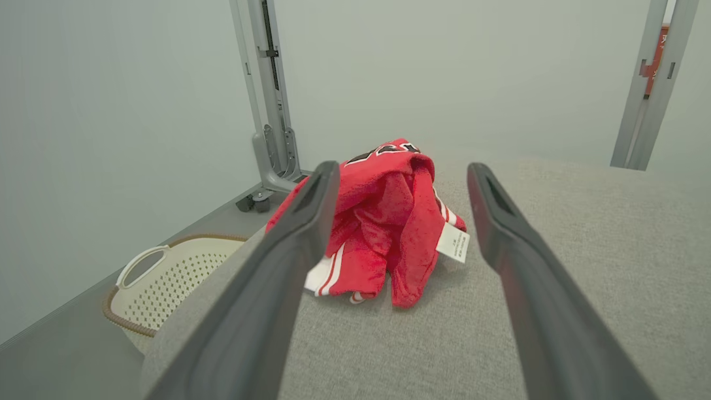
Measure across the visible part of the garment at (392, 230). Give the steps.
Actual size ≈ 13.3 cm
Edges: (373, 297), (417, 148)
Size in the image = √((417 - 373)² + (297 - 148)²) = 155 px
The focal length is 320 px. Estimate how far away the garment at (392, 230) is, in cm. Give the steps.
Distance = focal length · actual size / size in the image = 320 · 13.3 / 155 = 27.5 cm
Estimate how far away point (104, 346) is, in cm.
62.2
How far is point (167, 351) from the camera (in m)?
0.28
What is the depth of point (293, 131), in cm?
112.0
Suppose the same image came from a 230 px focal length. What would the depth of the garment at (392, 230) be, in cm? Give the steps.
Distance = focal length · actual size / size in the image = 230 · 13.3 / 155 = 19.7 cm
